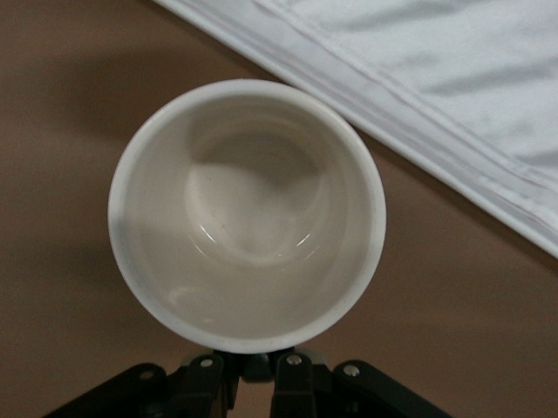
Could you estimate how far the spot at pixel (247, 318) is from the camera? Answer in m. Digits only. 0.137
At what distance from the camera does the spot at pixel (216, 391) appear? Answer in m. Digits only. 0.099
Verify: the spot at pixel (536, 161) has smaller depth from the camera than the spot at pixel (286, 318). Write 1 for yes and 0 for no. 0
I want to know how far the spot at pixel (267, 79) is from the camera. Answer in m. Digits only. 0.261
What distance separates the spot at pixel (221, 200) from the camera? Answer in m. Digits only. 0.186
